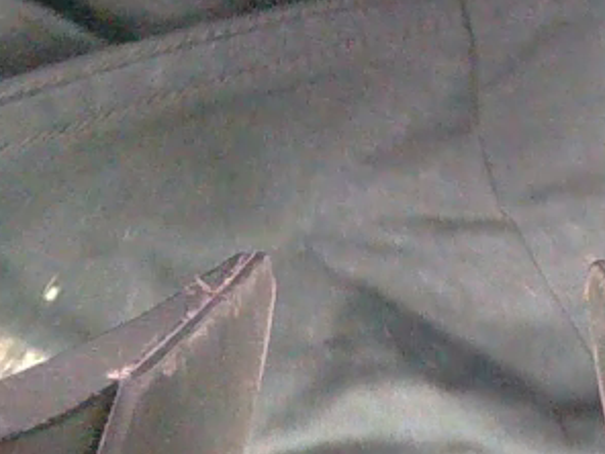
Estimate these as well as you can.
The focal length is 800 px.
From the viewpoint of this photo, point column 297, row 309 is 186 millimeters away.
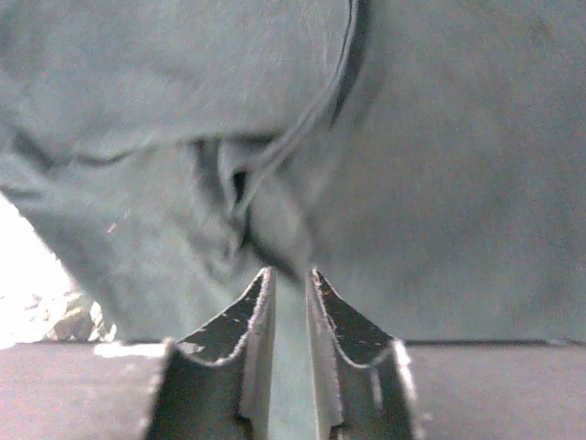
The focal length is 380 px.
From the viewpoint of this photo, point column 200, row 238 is 198 millimeters away.
